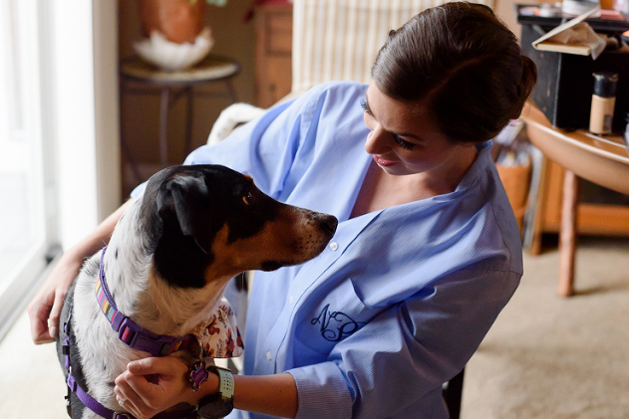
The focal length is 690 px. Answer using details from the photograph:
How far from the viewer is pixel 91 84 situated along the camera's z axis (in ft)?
7.61

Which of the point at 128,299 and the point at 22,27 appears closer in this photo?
the point at 128,299

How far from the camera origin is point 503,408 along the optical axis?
198 cm

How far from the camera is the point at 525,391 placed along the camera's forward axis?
2057 millimetres

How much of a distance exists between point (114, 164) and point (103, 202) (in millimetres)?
165

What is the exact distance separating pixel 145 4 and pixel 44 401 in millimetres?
1494

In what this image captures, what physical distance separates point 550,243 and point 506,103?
6.71ft

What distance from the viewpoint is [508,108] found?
106 cm

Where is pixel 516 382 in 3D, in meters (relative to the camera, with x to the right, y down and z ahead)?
(0.61, 0.52, 2.09)

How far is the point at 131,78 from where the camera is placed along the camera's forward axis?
258cm

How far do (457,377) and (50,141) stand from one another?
5.70ft

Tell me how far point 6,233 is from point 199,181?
1775 millimetres

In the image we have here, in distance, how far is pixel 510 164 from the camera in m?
2.68

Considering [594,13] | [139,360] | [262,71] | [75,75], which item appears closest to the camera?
[139,360]

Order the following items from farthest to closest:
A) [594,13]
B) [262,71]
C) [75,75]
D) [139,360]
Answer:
[262,71] → [75,75] → [594,13] → [139,360]

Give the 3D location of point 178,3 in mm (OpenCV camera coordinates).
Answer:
(-506, -770, 2545)

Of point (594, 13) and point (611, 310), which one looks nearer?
point (594, 13)

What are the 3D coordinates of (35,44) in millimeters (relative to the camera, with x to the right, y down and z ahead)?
(-954, -566, 2325)

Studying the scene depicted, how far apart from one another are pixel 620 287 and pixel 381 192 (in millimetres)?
1721

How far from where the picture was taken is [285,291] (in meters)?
1.27

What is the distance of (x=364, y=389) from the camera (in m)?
1.09

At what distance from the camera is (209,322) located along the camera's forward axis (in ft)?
3.62

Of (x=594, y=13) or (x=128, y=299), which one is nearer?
(x=128, y=299)
